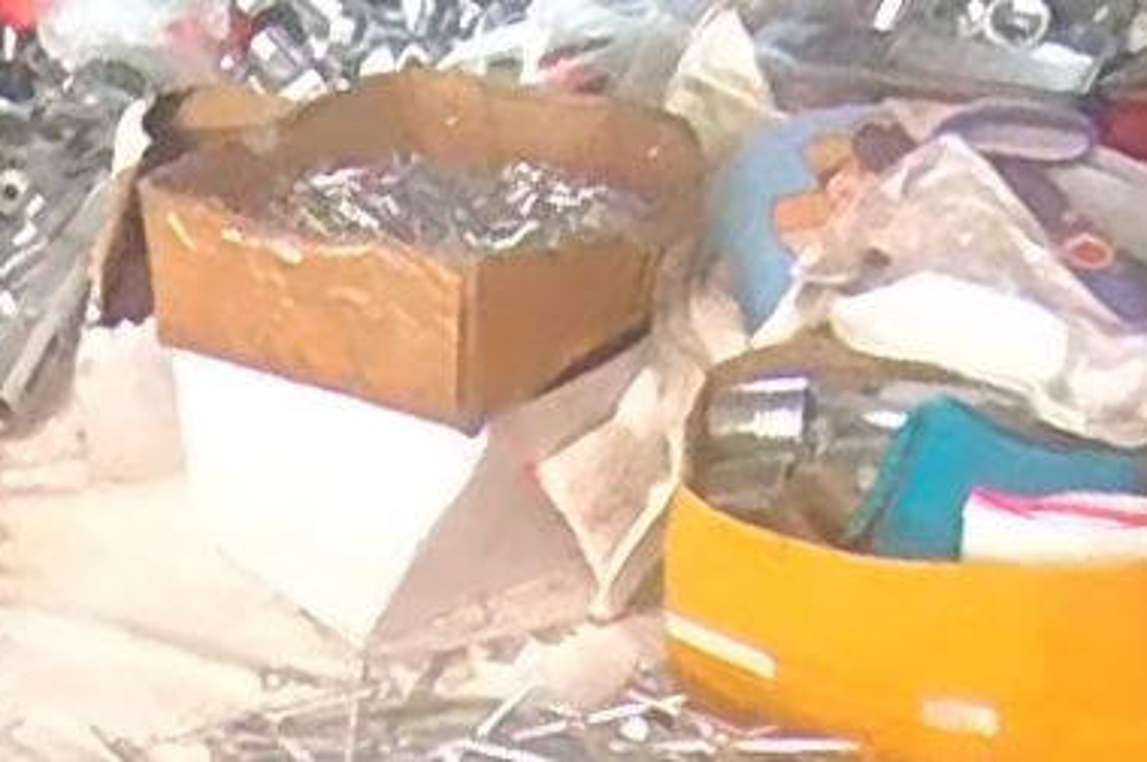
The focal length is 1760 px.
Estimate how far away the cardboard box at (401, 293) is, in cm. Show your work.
Edges: (138, 184), (665, 276)
True size ≈ 19.7 cm
Size in pixels = sqrt((665 - 138)^2 + (276 - 184)^2) = 535 px
Depth = focal length * true size / size in pixels = 1760 * 19.7 / 535 = 64.8 cm
